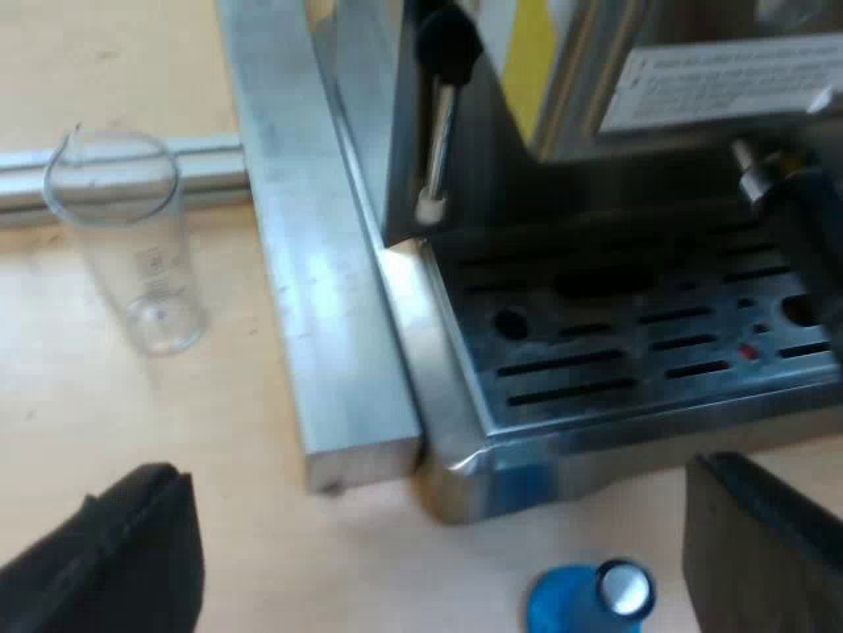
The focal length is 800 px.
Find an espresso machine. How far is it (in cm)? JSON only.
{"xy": [621, 173], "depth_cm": 39.2}
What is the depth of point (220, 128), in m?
0.495
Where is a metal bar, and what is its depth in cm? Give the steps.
Position in the image: (323, 289)
Opposite edges: (262, 248), (363, 229)
Span in pixels = √((363 − 262)² + (248 − 229)²) = 103 px
True span ≈ 5.1 cm
Depth = focal length × true span / span in pixels = 800 × 5.1 / 103 = 39.6 cm
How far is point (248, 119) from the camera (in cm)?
43.5
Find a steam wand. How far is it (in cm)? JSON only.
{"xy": [441, 119], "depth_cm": 32.3}
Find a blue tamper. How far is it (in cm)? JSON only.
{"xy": [593, 600], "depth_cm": 30.5}
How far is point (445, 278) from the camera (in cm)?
38.5
